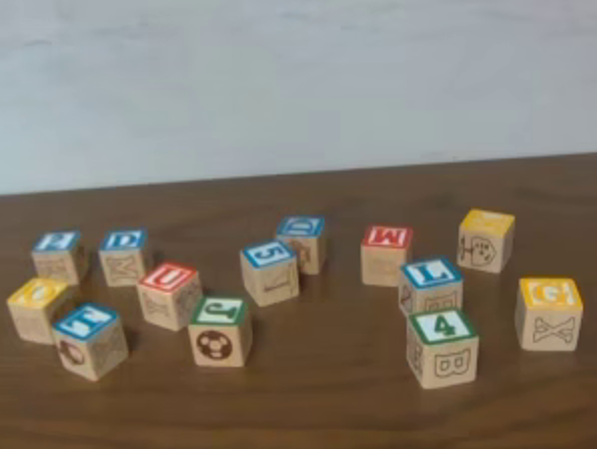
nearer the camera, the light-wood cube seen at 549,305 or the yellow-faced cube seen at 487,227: light-wood cube
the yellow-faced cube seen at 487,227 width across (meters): 0.03
